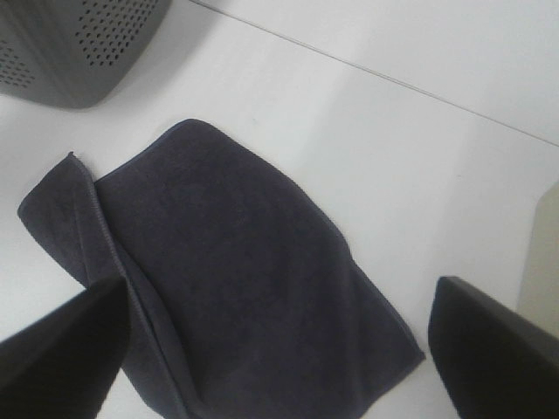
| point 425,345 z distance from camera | 37.9 centimetres |
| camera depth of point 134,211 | 41.3 centimetres |
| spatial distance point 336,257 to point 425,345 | 10.5 centimetres |
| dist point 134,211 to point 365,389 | 25.8 centimetres |
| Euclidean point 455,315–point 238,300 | 29.7 centimetres |
